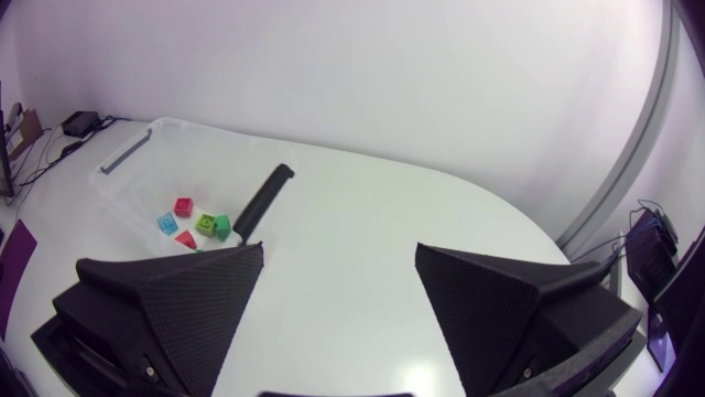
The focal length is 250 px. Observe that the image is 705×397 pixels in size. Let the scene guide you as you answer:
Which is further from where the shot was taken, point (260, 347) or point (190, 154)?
point (190, 154)

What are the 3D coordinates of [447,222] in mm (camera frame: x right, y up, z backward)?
(225, -78, -500)

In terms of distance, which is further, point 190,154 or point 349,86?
point 349,86

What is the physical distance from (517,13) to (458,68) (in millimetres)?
210

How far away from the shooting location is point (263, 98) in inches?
23.01

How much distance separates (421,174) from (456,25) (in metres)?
0.37

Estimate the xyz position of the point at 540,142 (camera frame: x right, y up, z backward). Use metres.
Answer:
(0.558, 0.121, -0.539)

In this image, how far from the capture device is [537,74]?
426 mm

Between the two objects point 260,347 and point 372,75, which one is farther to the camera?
point 372,75

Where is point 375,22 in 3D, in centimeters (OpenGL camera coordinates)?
(6.7, 33.7, -43.7)

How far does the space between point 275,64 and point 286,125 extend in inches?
6.50

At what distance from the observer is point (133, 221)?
7.59 inches

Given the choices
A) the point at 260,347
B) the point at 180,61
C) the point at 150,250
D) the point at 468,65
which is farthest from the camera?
the point at 180,61

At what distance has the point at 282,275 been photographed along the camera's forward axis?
0.37m

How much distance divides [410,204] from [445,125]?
22.3cm

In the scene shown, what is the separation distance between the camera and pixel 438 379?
0.855ft

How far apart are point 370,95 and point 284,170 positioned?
36.0cm

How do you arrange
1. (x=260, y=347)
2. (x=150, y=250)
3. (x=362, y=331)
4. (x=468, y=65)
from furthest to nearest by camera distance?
(x=468, y=65) → (x=150, y=250) → (x=362, y=331) → (x=260, y=347)

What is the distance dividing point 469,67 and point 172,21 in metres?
0.75

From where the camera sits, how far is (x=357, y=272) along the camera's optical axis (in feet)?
1.28

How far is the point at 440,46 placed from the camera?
0.45 m

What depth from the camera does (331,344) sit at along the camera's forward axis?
29.6 centimetres

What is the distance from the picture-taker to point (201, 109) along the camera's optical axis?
62.1 cm
